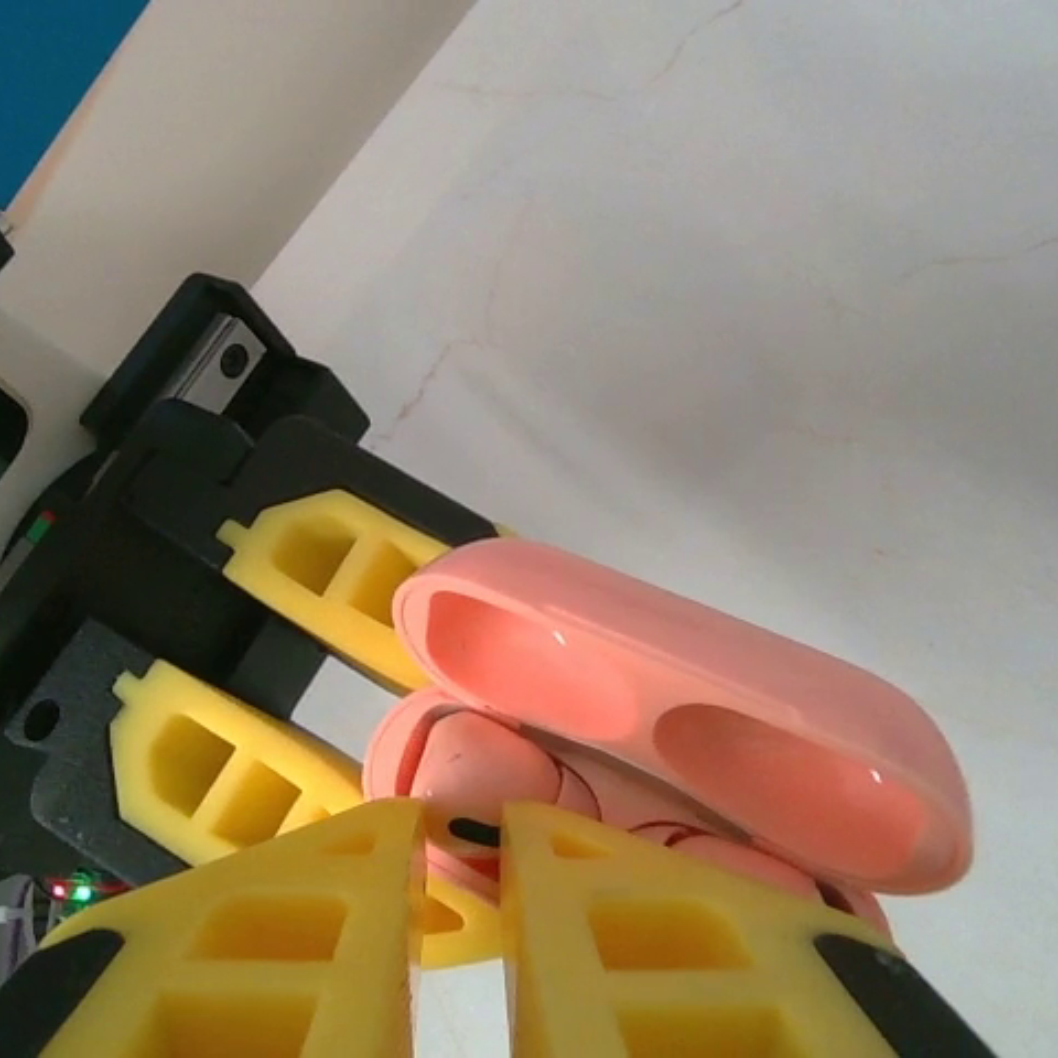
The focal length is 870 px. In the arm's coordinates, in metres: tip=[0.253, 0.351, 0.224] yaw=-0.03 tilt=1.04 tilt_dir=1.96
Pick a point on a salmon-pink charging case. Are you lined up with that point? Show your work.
Salmon-pink charging case: pixel (660, 699)
Spot straight below the gripper: (464, 839)
Gap right in the picture ≈ 0.027 m
Gap up in the picture ≈ 0.011 m
Picture right, in the arm's axes = (cos(yaw), sin(yaw)) = (cos(-0.03), sin(-0.03)) = (1.000, -0.030)
Picture up, in the arm's axes = (-sin(yaw), cos(yaw)) = (0.030, 1.000)
Move = gap right · picture right + gap up · picture up = 0.027 · (1.000, -0.030) + 0.011 · (0.030, 1.000) = (0.027, 0.010) m
Goal = tip + move = (0.253, 0.351) + (0.027, 0.010) = (0.280, 0.361) m
Distance to move = √(0.027² + 0.010²) = 0.029 m
Lined up (within 0.02 m)? 0.029 ≥ 0.02, so no
